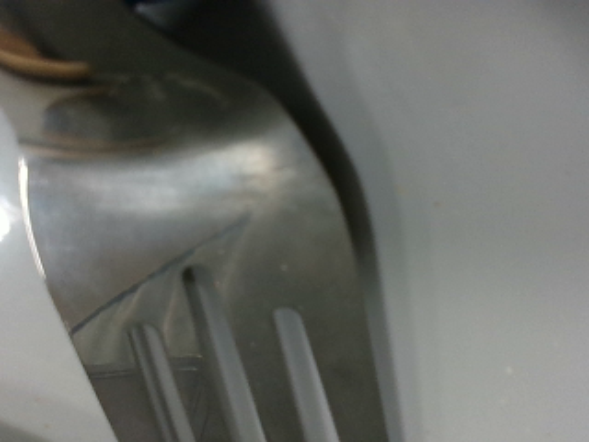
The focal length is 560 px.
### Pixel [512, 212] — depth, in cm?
About 7.4 centimeters from the camera.

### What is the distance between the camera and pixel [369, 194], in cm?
7.4 centimeters, roughly.

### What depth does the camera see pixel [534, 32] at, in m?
Roughly 0.064 meters from the viewpoint.

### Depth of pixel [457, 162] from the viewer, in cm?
The camera is 7.2 centimeters from pixel [457, 162].

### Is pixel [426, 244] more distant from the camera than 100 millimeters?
no

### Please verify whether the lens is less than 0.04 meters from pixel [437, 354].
no

